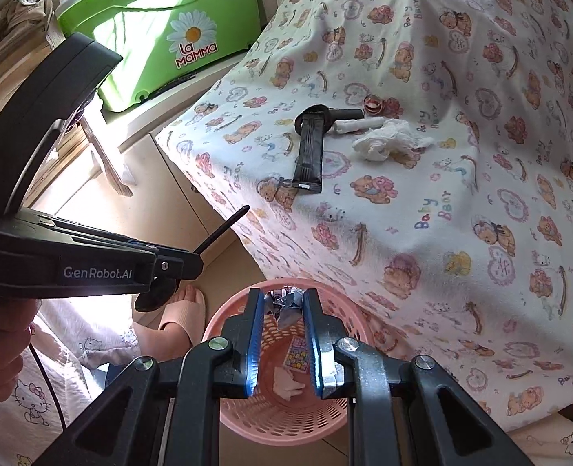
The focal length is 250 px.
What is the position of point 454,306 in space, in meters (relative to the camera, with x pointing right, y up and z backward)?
(0.101, -0.044, -0.121)

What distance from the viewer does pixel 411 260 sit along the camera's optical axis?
0.134 metres

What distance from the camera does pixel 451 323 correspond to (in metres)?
0.138

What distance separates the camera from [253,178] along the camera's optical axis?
0.197 metres

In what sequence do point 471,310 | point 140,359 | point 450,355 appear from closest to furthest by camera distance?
point 140,359 < point 471,310 < point 450,355

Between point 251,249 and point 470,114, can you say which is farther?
point 251,249

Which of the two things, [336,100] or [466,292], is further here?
[336,100]

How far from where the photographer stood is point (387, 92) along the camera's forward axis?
23.0cm

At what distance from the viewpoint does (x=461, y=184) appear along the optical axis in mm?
147

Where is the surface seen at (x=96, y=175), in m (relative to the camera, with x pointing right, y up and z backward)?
(-0.316, 0.096, -0.321)

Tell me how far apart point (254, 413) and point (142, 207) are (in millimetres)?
414

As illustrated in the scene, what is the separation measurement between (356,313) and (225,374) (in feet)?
0.932

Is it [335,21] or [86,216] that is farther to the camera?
[86,216]

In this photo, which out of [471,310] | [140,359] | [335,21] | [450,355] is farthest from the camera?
[335,21]

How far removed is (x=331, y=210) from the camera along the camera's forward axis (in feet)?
0.535

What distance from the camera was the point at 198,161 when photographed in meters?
0.240

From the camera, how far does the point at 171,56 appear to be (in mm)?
347

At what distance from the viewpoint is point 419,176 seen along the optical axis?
0.563 ft

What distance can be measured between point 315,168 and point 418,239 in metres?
0.092

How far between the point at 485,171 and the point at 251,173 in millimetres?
207

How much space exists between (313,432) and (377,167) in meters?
0.306

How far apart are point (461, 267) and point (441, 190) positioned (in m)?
0.061

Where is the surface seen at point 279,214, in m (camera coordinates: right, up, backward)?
(-0.005, 0.015, -0.198)
